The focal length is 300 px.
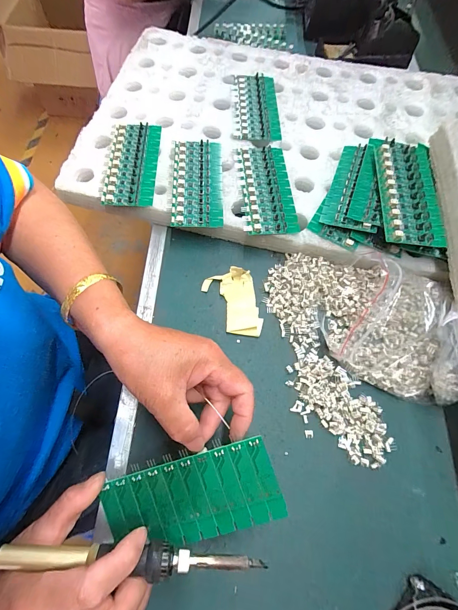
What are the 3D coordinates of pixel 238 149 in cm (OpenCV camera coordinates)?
(1.3, -21.2, 40.0)

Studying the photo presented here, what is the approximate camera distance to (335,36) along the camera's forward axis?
0.538 metres

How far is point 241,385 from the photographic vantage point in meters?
0.234

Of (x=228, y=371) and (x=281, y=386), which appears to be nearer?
(x=228, y=371)

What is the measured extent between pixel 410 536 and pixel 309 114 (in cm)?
52.0

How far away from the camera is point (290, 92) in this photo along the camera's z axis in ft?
1.513

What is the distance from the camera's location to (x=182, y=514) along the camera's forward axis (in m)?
0.235

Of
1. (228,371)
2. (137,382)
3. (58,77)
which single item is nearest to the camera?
(137,382)

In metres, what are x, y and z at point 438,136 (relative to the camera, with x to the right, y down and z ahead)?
(0.248, -0.201, 0.363)

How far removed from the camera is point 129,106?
1.394 feet

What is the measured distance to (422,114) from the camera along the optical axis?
17.91 inches

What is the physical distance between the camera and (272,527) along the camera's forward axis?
27.8 cm

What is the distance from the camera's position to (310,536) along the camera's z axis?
27.8 cm

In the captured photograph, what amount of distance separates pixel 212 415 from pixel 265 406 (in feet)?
0.294

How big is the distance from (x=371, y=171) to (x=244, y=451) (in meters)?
0.346

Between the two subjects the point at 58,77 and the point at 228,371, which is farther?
the point at 58,77

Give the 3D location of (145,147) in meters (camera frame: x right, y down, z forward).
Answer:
(-0.113, -0.213, 0.390)

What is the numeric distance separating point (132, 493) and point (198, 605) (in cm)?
11.3

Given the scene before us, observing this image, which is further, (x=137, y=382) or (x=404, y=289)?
(x=404, y=289)

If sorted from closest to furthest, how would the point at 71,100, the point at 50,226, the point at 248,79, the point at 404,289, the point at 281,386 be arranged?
1. the point at 50,226
2. the point at 281,386
3. the point at 404,289
4. the point at 248,79
5. the point at 71,100

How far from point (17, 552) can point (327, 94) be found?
0.632 meters

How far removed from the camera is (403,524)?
0.285 m

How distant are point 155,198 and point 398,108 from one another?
1.303 feet
